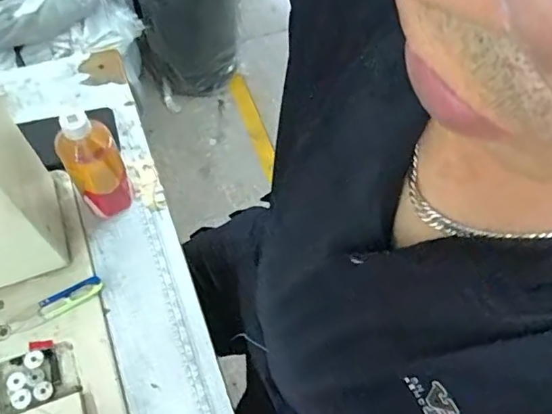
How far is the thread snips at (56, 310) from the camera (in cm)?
67.3
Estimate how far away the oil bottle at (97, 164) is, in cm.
65.8
